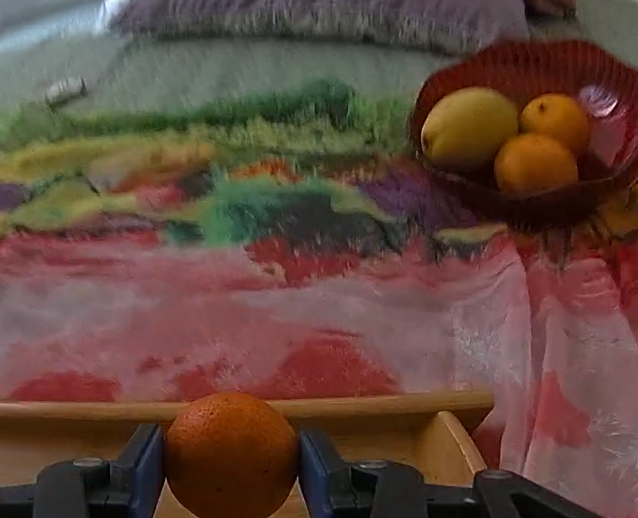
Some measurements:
In the real scene, the orange at pixel (231, 458) and the spot at (38, 228) are separated by 16.0 inches, point to point.
The distance from the camera to the orange at pixel (231, 458) comes out to 4.8 inches.
Relative to the camera, the spot at (231, 142) sits at a depth of 20.8 inches.
